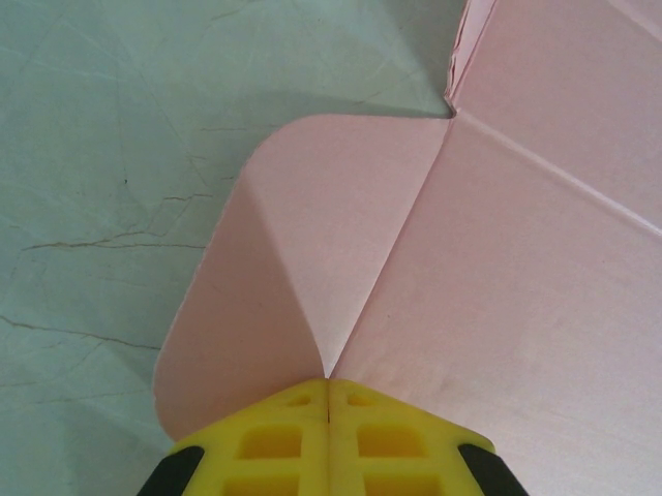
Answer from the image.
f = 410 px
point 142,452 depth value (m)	0.09
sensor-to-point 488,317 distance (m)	0.10
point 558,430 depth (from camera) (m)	0.11
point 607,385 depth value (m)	0.11
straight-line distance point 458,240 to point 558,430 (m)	0.07
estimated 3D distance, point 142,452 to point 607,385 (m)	0.12
